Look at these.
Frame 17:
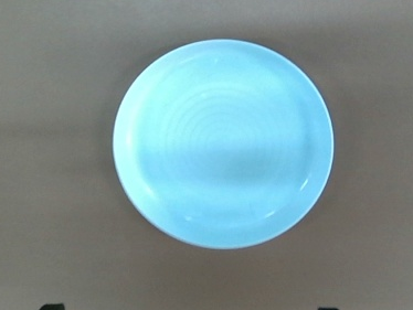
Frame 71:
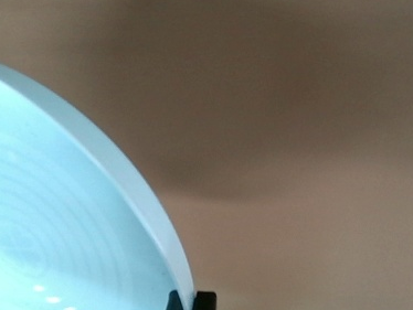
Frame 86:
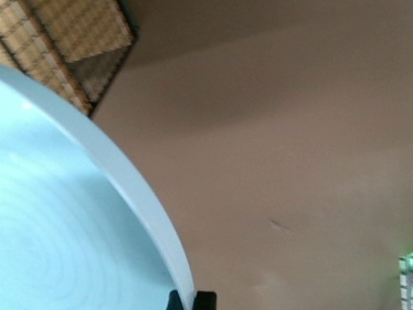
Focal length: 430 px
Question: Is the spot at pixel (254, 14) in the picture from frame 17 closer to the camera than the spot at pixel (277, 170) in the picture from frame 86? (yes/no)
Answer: yes

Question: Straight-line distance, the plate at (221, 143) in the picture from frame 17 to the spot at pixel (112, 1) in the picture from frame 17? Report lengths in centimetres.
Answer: about 14.6 centimeters

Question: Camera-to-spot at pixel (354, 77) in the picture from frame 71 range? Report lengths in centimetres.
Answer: about 29.5 centimeters

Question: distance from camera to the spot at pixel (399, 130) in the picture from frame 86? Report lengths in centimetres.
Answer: about 50.2 centimeters

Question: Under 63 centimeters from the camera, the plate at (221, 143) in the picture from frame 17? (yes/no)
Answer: yes

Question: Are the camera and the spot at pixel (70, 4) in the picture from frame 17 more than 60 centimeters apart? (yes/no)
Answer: no

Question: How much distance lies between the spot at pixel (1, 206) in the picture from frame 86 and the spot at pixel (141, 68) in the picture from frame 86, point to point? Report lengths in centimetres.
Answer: about 33.5 centimeters

